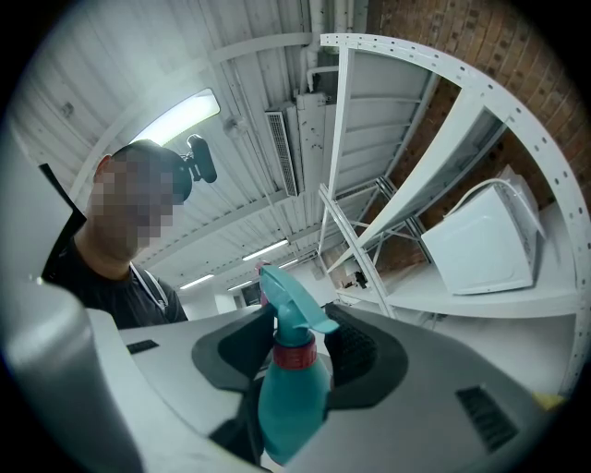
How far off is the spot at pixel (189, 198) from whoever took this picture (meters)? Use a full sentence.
From where the picture was taken, the spot at pixel (189, 198) is about 1.652m away.
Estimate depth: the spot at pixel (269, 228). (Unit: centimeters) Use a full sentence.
The camera is separated from the spot at pixel (269, 228) by 344.5cm.
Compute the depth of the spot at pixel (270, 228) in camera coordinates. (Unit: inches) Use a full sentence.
The spot at pixel (270, 228) is at a depth of 136.6in.
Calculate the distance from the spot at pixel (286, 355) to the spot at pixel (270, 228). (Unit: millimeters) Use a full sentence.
distance from the spot at pixel (286, 355) to the spot at pixel (270, 228) is roughly 3478mm
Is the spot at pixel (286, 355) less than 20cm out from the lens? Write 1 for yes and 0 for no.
1
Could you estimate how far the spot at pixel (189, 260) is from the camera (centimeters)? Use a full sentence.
The estimated depth of the spot at pixel (189, 260) from the camera is 307.2cm.
